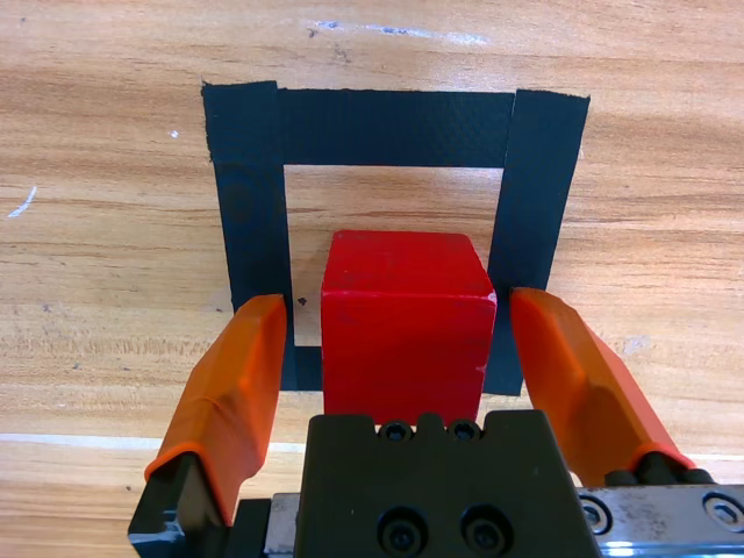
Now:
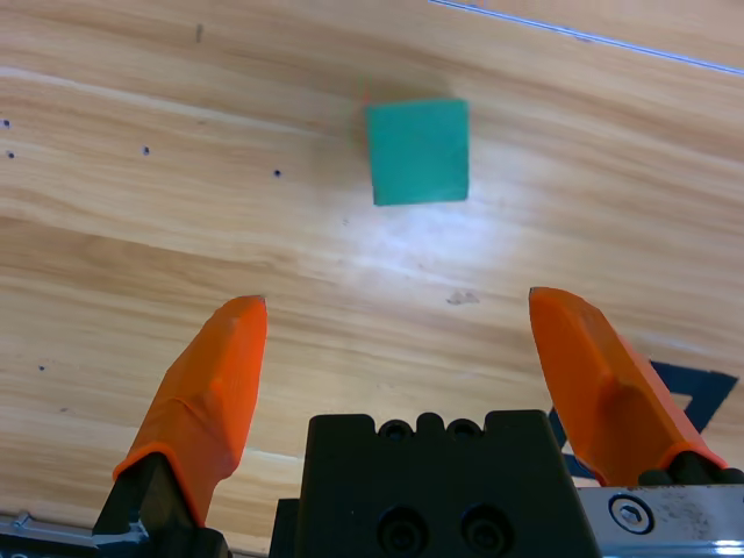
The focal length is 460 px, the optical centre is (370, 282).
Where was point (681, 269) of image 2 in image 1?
out of view
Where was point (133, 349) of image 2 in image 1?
out of view
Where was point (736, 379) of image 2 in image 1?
[583, 103]
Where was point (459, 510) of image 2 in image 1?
on the gripper
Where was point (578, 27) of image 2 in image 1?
out of view
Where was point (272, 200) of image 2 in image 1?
out of view
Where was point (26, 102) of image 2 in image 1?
out of view
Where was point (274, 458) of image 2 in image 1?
out of view
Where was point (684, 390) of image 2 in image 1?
[477, 154]
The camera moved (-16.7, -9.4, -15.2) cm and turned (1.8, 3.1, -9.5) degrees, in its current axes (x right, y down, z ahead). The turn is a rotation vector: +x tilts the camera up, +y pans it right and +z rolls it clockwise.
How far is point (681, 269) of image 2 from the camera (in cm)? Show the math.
Match in image 1: out of view, so can't triangulate
Depth ≈ 24.7 cm
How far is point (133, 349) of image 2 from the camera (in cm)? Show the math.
Match in image 1: out of view, so can't triangulate
Depth ≈ 28.3 cm
